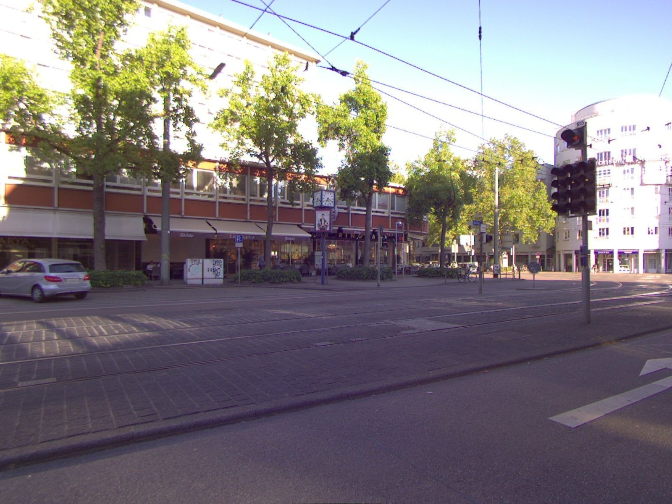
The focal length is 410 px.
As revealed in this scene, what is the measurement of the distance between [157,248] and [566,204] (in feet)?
84.2

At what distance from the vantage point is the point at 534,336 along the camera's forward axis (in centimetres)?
720

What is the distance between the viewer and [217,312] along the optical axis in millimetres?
10606

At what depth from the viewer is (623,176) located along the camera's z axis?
60056 mm

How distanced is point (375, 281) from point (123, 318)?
656 inches

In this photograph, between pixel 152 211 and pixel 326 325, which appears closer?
pixel 326 325

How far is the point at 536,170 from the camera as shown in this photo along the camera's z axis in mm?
77151

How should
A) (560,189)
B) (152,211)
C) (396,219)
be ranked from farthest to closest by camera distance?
1. (396,219)
2. (152,211)
3. (560,189)

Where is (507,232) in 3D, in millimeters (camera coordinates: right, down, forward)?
(31056, -3456, 74090)

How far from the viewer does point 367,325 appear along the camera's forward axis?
8.37m

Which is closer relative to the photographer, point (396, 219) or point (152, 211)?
point (152, 211)

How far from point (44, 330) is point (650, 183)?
73.3m

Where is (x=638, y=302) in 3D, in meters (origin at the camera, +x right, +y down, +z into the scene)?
(9.52, 1.54, 12.81)

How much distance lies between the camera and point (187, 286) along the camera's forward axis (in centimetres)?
2167

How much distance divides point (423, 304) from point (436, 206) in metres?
24.3

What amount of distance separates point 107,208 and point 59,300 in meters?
10.5

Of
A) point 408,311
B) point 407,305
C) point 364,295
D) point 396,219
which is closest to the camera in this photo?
point 408,311

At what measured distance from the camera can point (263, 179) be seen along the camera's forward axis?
30.8 metres

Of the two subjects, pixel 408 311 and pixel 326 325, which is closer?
pixel 326 325

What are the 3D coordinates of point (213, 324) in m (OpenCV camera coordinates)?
(-2.46, 1.41, 8.40)

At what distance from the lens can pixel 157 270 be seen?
74.1 feet

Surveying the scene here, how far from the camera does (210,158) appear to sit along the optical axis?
28.2 m

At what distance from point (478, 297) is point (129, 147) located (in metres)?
16.3
